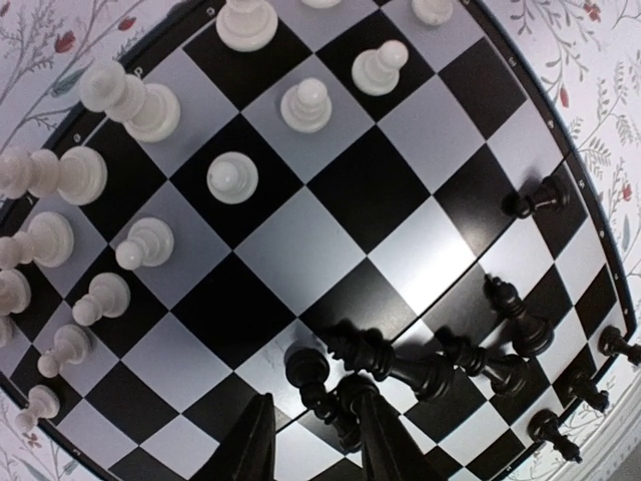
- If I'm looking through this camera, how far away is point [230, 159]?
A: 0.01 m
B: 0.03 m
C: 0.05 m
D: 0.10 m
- D: 0.10 m
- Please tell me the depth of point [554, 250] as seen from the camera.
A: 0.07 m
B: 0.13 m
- B: 0.13 m
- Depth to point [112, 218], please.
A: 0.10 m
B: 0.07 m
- A: 0.10 m
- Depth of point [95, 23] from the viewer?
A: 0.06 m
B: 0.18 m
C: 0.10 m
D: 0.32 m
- C: 0.10 m
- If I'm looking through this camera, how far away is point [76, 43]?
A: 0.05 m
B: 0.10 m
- B: 0.10 m
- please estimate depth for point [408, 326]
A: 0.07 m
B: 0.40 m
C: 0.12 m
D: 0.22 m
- C: 0.12 m
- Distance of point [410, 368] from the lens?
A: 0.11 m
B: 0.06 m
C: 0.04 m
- A: 0.11 m
